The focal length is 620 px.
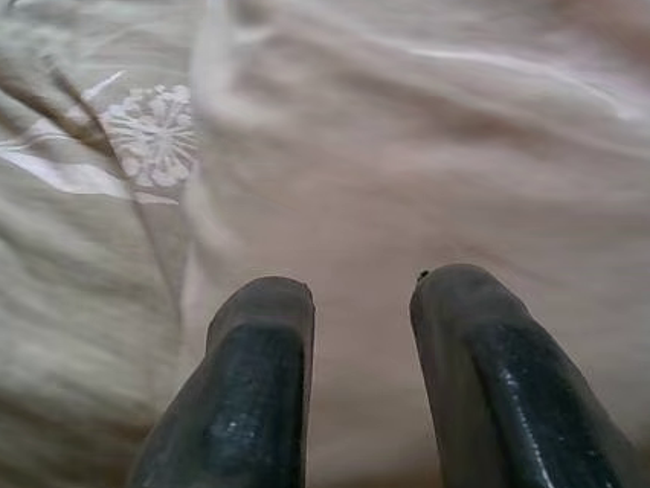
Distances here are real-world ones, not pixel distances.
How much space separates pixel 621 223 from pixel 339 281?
8.2 cm

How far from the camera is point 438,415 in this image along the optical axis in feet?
0.29

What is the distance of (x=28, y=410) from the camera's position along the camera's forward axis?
27.0 cm

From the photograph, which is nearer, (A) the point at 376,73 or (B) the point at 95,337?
(A) the point at 376,73

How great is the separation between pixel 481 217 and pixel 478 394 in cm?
11.5

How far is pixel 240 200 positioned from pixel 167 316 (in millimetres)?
95

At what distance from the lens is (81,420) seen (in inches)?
10.55

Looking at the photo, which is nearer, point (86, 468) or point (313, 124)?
point (313, 124)

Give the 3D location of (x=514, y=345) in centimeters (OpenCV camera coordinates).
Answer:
(2.2, 1.2, 6.9)

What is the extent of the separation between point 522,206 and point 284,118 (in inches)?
3.23

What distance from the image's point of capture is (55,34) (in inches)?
12.85

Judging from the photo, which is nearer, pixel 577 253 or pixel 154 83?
pixel 577 253

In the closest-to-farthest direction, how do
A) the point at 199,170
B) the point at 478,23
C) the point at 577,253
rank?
the point at 577,253 → the point at 478,23 → the point at 199,170

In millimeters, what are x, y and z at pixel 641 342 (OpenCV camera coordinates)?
(85, 27, 159)

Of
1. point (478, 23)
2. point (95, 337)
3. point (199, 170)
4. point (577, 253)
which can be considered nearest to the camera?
point (577, 253)

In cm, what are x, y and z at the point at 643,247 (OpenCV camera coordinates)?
(8.9, 0.1, 16.6)

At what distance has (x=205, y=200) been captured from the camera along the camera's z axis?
0.22 m

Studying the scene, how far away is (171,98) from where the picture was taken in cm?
30.5

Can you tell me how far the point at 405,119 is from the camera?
0.620 feet

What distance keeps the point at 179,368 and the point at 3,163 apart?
0.456 ft

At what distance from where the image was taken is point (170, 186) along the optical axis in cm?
28.6

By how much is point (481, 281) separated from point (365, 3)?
146 mm

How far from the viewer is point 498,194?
0.18 meters
